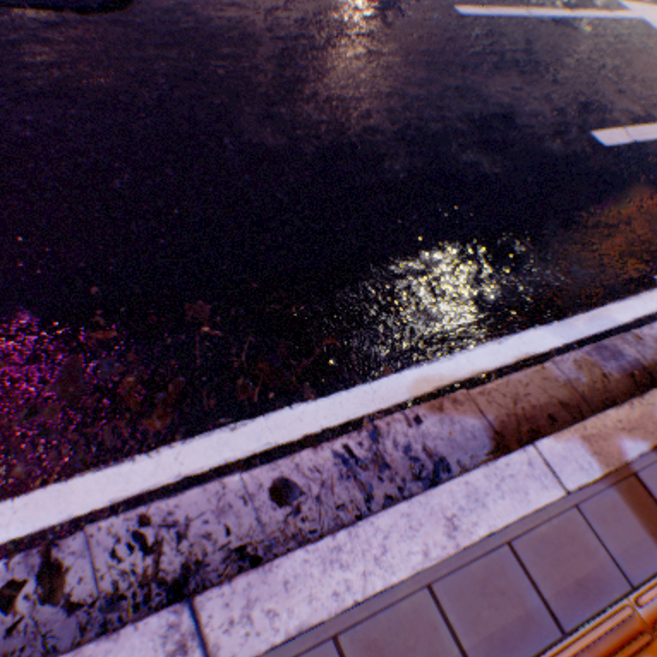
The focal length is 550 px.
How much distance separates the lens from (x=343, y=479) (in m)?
2.15

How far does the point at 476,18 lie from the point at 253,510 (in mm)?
5262

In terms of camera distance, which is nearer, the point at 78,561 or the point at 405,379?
the point at 78,561

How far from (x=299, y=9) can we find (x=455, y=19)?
158 centimetres

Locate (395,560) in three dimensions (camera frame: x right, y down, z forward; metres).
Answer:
(0.23, 0.76, 1.79)

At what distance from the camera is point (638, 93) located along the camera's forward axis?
500 centimetres

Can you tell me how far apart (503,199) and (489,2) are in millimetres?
3371

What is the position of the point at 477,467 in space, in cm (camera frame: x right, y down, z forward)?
(58, 53, 206)

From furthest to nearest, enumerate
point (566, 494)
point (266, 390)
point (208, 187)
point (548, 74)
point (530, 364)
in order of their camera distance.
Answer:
point (548, 74) > point (208, 187) > point (530, 364) > point (266, 390) > point (566, 494)

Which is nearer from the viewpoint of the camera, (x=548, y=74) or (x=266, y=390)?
(x=266, y=390)

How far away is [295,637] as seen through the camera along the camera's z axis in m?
1.61

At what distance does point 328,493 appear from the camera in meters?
2.10

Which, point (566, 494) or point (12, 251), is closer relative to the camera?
point (566, 494)

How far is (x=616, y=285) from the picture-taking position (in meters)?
3.21

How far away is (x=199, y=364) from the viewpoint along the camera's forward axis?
2370 mm

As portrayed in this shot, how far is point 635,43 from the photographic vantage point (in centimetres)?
579

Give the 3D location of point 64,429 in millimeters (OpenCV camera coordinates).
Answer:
(-972, 376, 2098)

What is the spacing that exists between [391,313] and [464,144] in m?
1.77

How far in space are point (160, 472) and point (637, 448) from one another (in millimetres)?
1926

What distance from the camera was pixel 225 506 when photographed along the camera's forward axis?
201 centimetres

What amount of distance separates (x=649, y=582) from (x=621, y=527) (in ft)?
0.65

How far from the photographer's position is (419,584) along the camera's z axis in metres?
1.76

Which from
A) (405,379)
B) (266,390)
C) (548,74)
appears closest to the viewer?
(266,390)
